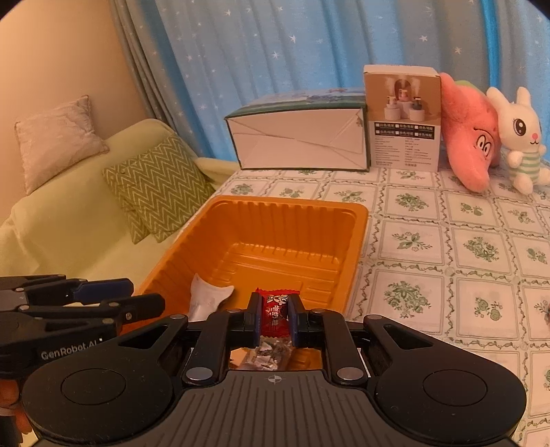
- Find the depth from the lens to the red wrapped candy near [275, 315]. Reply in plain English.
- Somewhere near 12.2 cm.
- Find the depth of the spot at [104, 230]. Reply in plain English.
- Somewhere near 101.5 cm.
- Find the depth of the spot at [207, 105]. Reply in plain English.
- Somewhere near 105.7 cm.
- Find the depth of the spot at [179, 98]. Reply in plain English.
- Somewhere near 109.0 cm.
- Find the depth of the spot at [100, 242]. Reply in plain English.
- Somewhere near 101.3 cm.
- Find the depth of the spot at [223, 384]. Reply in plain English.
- Somewhere near 5.3 cm.
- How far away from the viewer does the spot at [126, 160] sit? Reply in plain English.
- The spot at [126, 160] sits about 99.6 cm away.
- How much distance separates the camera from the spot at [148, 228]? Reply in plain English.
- That's 103.0 cm.
